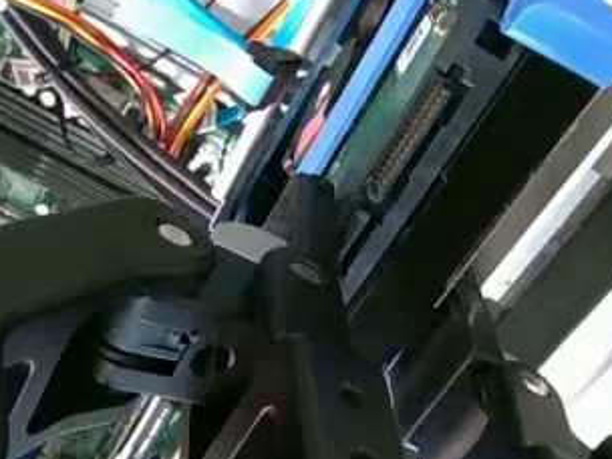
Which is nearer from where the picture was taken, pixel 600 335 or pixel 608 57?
pixel 608 57

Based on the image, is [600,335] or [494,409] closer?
[494,409]

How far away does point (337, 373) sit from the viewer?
0.304 ft

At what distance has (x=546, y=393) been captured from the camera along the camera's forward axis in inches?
4.82

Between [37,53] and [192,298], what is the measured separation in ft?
0.70

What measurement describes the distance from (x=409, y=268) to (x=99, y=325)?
58mm

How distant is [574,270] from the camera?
8.18 inches

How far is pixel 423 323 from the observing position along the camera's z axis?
0.466 ft

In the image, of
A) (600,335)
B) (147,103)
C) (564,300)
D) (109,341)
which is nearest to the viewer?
(109,341)

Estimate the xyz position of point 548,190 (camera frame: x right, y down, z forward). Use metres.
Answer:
(0.065, -0.010, 0.214)

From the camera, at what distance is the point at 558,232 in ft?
0.69

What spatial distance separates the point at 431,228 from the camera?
136 millimetres

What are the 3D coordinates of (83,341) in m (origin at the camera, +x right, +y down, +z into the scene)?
(-0.029, 0.015, 0.103)

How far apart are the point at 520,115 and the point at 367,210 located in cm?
3.1

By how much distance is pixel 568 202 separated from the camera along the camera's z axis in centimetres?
20.6

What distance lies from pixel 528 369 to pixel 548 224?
3.56 inches

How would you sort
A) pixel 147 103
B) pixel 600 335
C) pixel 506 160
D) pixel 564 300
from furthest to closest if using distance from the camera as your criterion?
pixel 600 335, pixel 147 103, pixel 564 300, pixel 506 160

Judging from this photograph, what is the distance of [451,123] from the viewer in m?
0.13

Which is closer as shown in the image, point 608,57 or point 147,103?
point 608,57

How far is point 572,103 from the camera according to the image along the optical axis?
0.13m

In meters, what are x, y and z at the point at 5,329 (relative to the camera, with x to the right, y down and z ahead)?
(-0.031, 0.010, 0.082)

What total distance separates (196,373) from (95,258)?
22 millimetres
